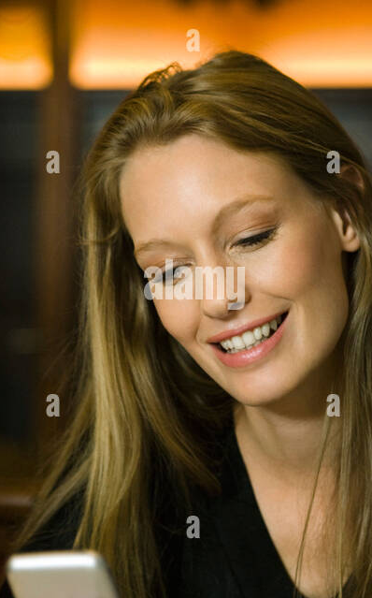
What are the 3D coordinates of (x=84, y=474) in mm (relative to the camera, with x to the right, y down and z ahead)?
(-114, 196, 1556)

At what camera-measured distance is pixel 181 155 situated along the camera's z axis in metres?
1.50

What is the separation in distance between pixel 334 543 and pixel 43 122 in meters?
5.55

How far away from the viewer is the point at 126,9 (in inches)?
275

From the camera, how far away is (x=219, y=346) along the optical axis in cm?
150

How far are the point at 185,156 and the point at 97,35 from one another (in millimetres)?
5652

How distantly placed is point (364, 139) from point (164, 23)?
1.16m

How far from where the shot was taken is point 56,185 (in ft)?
22.2

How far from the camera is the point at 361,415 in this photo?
152cm

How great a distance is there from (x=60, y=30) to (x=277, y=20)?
3.51ft

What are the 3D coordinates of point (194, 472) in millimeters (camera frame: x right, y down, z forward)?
(10, 199, 1603)

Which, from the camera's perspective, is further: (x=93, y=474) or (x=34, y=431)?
(x=34, y=431)

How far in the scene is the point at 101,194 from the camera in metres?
1.63

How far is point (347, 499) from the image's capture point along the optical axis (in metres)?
1.47

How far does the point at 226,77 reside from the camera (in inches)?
61.9

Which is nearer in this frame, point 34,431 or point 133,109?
point 133,109

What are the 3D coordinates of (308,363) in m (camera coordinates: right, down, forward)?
(0.13, 0.07, 1.50)

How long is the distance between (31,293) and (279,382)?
5491 mm

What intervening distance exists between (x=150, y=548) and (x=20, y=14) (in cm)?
582

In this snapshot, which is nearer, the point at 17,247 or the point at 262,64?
the point at 262,64

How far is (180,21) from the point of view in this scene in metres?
7.02
